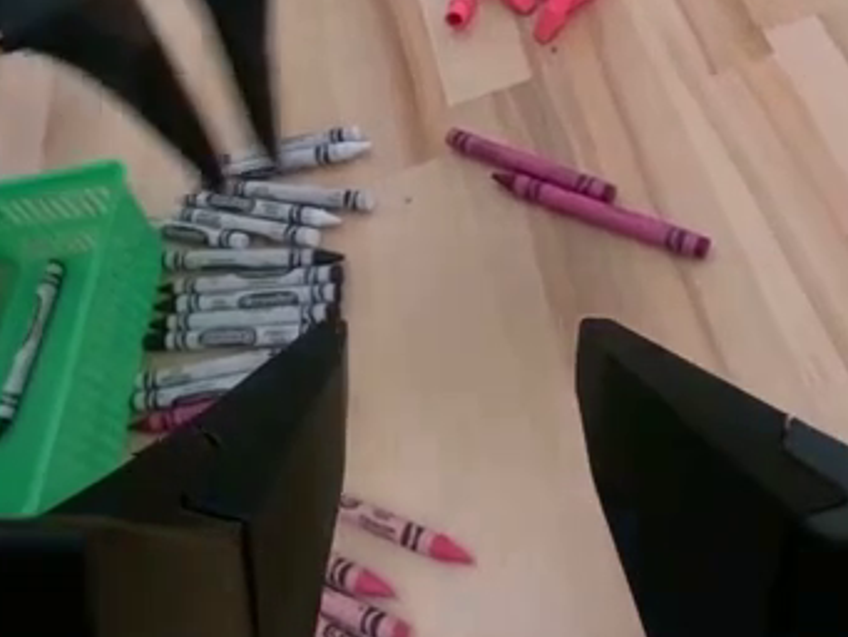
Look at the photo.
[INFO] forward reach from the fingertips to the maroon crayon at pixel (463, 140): 25.2 cm
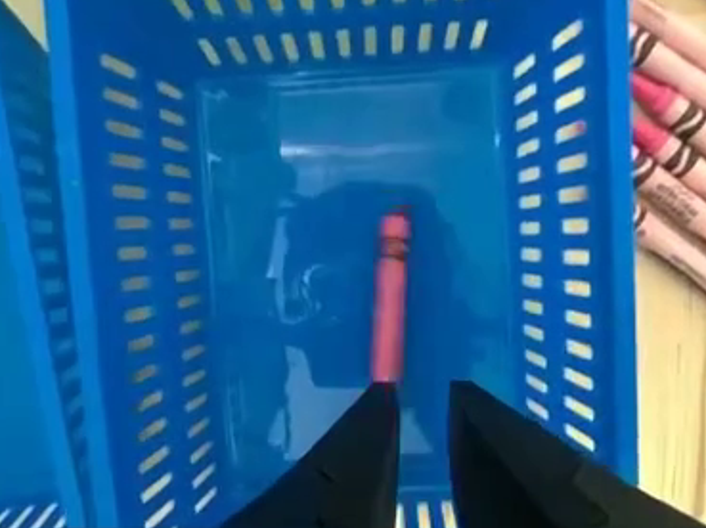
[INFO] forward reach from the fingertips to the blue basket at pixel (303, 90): 8.7 cm
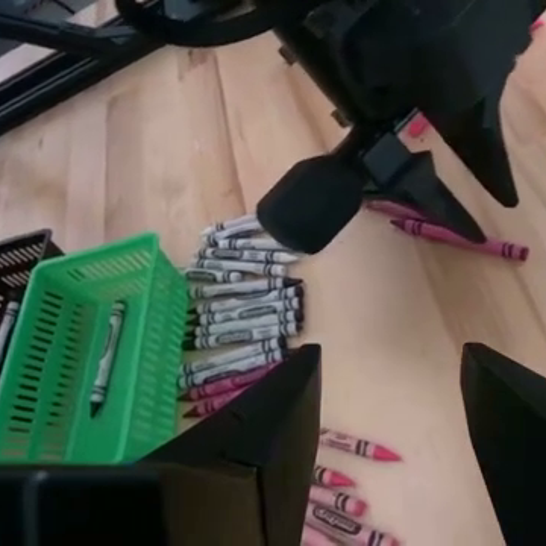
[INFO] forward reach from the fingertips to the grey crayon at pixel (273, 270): 23.3 cm
